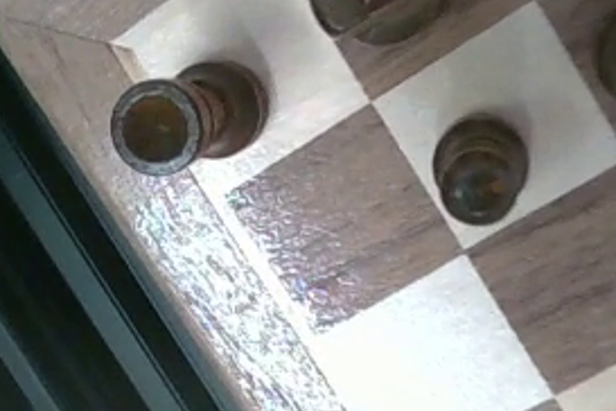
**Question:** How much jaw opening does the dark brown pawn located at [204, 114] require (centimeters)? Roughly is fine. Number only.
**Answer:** 1

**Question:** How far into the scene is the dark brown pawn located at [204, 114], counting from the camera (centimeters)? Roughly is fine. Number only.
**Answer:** 12

